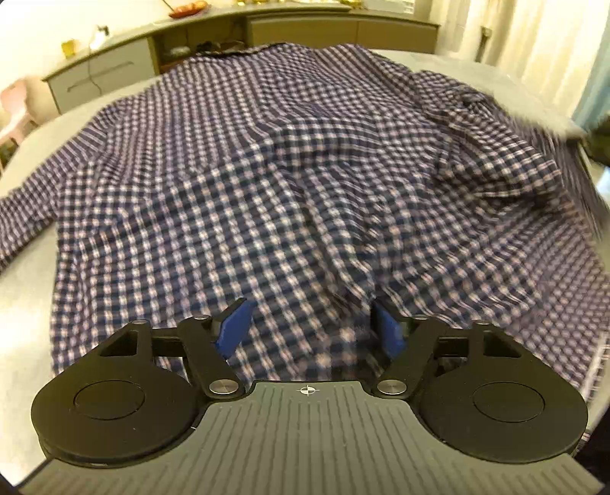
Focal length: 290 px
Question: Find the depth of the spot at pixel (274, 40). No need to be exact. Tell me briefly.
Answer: In this image, the depth of the spot at pixel (274, 40) is roughly 119cm.

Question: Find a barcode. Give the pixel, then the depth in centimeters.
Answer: There isn't a barcode in this view.

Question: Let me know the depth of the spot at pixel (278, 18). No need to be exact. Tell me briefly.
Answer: Seen from the camera, the spot at pixel (278, 18) lies at a depth of 111cm.

